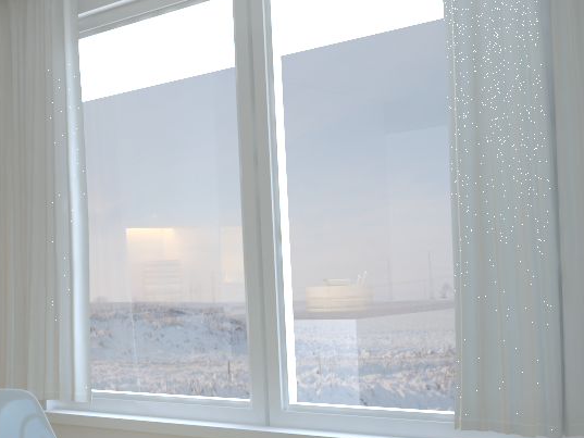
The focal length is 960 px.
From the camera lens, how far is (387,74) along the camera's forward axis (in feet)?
12.0

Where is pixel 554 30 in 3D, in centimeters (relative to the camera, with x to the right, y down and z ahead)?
(83, -59, 308)

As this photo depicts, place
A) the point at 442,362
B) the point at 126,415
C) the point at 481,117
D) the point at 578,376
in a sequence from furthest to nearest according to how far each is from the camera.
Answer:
1. the point at 126,415
2. the point at 442,362
3. the point at 481,117
4. the point at 578,376

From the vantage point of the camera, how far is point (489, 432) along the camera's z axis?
11.0ft

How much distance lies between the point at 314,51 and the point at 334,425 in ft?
4.85

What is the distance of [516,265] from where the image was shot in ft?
10.2

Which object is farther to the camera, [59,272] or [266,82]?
[59,272]

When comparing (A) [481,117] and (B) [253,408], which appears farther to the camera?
(B) [253,408]

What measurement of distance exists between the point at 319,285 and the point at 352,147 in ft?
1.85

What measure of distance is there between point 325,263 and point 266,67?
85cm

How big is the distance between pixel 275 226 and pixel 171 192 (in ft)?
2.10

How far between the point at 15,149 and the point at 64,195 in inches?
17.4

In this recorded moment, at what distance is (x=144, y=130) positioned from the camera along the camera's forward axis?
4.46 m

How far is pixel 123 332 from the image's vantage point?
4.52m

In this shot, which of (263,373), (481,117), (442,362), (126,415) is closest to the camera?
(481,117)

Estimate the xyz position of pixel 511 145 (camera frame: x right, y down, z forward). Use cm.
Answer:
(71, -24, 315)

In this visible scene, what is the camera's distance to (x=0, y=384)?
4.81 m

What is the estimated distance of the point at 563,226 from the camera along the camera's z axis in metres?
3.03

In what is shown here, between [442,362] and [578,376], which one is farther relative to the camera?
[442,362]

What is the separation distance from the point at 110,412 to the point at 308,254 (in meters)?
1.37

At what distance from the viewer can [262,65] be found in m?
3.99

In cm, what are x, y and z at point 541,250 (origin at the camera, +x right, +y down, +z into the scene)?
(78, 10, 306)

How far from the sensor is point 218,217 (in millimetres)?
4168
